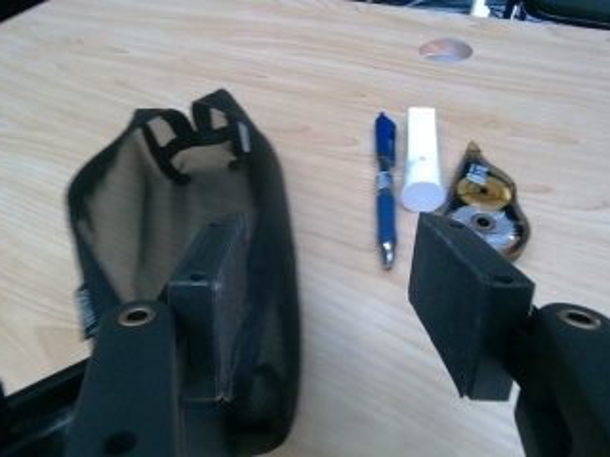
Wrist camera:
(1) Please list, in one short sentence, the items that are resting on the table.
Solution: A dark pouch, a blue pen, a white cylindrical tube and a correction tape dispenser are resting on the table.
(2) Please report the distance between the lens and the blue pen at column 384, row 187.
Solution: around 10.6 inches
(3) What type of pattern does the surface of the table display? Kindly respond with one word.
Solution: Woodgrain
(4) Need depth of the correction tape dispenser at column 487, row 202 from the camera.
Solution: around 9.8 inches
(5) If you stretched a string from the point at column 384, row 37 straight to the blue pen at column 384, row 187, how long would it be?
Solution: around 9.3 inches
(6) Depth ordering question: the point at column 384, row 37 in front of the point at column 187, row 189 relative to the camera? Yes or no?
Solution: no
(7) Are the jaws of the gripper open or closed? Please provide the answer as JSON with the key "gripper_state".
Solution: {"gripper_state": "open"}
